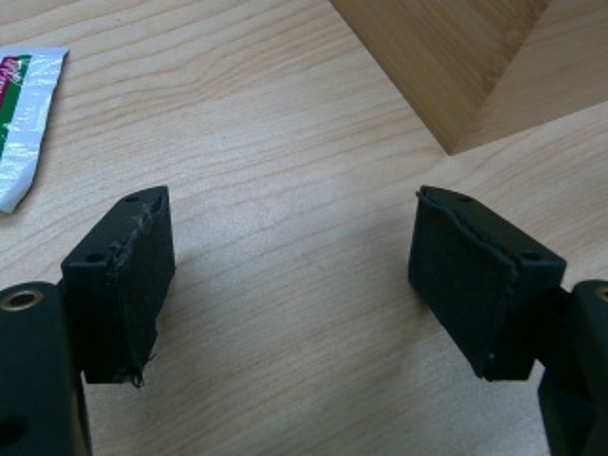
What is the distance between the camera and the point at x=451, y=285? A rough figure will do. 8 cm.
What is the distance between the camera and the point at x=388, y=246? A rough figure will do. 11 cm.
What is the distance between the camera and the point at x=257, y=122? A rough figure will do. 13 cm.
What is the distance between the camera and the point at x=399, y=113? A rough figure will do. 13 cm.
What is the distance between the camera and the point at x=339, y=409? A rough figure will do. 9 cm.
